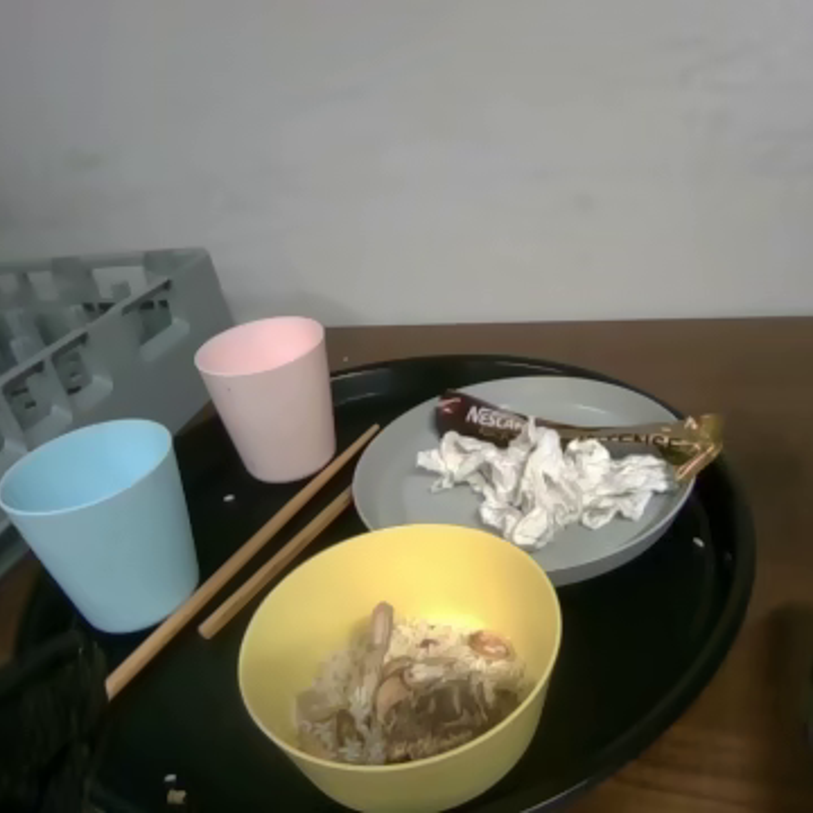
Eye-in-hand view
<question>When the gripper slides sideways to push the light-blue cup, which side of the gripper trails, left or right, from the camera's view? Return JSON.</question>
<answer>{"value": "right"}</answer>
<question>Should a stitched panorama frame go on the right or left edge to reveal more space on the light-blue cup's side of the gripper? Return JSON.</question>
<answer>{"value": "left"}</answer>
